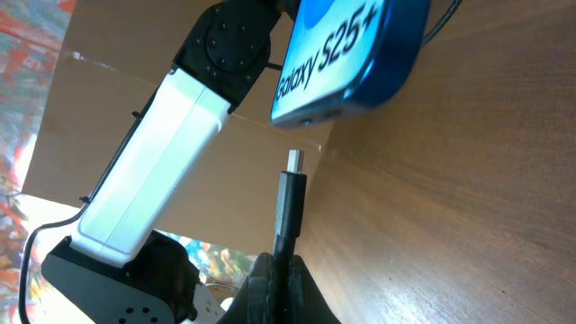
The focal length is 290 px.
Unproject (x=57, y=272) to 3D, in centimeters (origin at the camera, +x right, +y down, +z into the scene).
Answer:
(-19.2, 9.3, 24.3)

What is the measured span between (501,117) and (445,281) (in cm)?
22.7

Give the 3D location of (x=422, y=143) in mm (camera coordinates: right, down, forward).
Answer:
(238, -30, 506)

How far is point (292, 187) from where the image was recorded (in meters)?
0.09

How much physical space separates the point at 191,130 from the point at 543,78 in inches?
15.90

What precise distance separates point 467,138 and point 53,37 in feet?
7.98

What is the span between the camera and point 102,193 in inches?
9.67

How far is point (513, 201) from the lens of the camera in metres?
0.33

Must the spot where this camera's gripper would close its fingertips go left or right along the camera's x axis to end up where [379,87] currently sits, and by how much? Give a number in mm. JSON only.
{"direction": "right", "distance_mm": 17}

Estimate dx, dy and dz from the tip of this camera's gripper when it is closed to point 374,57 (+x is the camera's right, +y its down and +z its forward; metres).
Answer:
(0.015, -0.052, -0.046)

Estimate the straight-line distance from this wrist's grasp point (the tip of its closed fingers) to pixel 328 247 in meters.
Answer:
0.64

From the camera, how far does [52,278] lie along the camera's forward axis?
244 millimetres

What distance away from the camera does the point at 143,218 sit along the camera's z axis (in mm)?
254

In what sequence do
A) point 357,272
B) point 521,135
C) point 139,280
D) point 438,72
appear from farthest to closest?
point 357,272, point 438,72, point 521,135, point 139,280

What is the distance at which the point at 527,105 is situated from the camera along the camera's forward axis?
0.35 metres

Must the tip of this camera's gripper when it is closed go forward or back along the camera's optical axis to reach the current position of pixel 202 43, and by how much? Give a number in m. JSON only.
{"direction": "forward", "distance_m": 0.125}

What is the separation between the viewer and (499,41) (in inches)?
16.56

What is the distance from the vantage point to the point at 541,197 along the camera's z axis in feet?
1.00

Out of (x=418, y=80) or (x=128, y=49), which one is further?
(x=128, y=49)

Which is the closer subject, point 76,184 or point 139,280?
point 139,280

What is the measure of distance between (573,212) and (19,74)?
2661 mm

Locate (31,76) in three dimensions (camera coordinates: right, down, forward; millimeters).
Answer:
(-1679, -562, 1910)

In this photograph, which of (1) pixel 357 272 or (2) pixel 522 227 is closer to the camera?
(2) pixel 522 227

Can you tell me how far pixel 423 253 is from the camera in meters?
0.43

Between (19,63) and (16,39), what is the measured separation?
14.8 cm

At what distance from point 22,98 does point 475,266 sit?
258.8 centimetres

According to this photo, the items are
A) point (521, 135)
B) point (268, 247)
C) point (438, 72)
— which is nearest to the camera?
point (521, 135)
